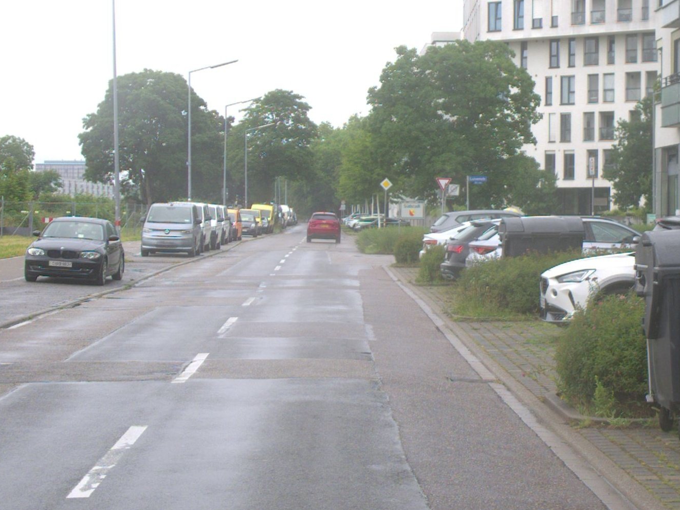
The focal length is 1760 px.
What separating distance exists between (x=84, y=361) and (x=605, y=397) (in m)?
7.49

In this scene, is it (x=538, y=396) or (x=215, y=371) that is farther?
(x=215, y=371)

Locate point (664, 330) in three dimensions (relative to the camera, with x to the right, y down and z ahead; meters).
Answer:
(2.25, 0.52, 12.18)

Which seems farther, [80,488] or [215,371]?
[215,371]

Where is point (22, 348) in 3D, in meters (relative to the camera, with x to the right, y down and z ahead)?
(-3.78, 1.10, 21.02)

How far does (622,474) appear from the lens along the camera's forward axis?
11439 mm

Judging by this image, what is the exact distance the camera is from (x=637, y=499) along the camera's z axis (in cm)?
1048

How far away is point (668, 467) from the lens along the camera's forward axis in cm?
1172

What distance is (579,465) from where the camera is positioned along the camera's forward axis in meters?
12.1

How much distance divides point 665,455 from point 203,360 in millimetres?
8039

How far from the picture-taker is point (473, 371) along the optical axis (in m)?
19.5

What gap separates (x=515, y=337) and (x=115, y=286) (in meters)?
15.8

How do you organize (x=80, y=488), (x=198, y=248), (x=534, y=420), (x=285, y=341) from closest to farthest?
(x=80, y=488)
(x=534, y=420)
(x=285, y=341)
(x=198, y=248)

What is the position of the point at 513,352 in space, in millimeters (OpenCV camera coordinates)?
(2113, 1190, 21508)

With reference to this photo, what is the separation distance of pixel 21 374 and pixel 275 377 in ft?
8.85

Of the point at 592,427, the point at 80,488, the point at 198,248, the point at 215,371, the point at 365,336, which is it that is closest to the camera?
the point at 80,488

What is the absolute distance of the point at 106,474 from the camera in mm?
10823

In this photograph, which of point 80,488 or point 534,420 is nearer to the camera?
point 80,488

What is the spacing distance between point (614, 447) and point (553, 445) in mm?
535

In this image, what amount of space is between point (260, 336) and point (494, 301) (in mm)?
4529

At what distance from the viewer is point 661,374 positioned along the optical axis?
12766 millimetres

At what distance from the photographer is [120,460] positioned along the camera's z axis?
1155 cm

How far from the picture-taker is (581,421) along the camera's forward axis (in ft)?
45.9
